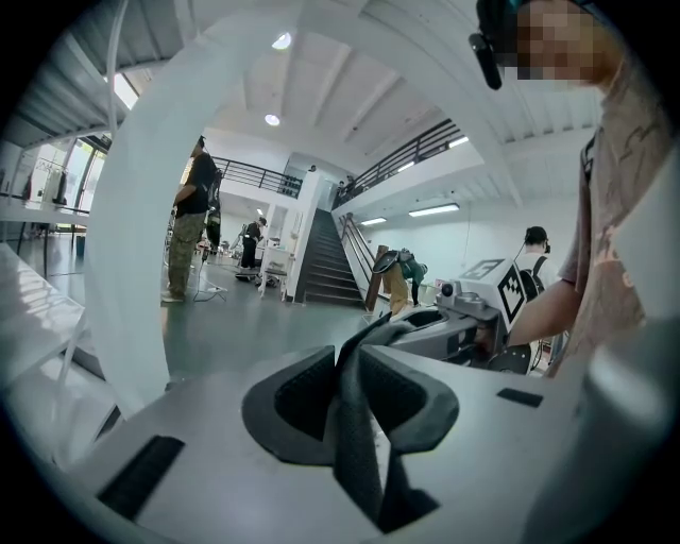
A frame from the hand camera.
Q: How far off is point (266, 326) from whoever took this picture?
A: 1.43 m
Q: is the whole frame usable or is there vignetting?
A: There's heavy vignetting, with the corners black from the fisheye lens.
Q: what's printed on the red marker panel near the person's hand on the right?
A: The panel is white, with a black square pattern.
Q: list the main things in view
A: black gripper jaws, several people, stairs, railings, ceiling lights, a device with a marker panel
